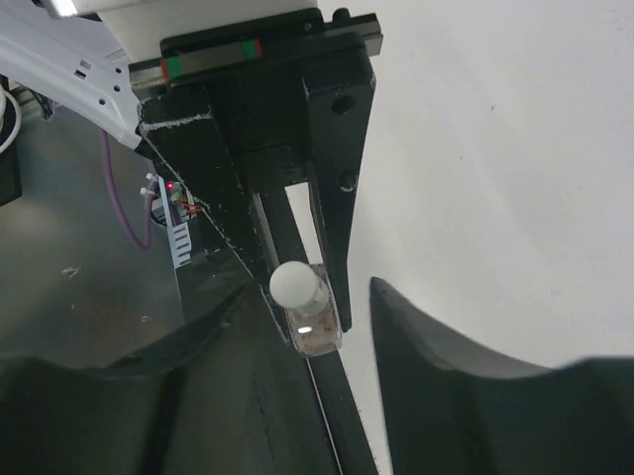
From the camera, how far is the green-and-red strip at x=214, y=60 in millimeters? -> 111
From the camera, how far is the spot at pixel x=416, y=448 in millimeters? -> 81
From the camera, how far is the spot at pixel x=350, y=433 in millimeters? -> 394
